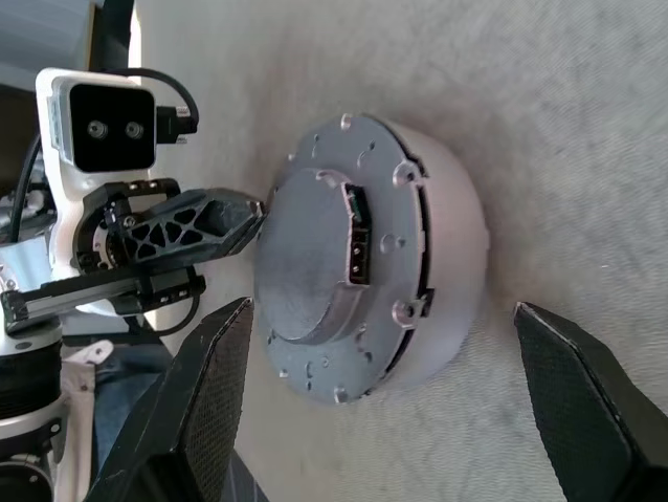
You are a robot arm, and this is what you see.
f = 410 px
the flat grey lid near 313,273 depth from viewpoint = 13 cm
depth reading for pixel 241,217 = 15 cm
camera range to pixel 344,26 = 18 cm
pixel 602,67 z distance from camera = 10 cm
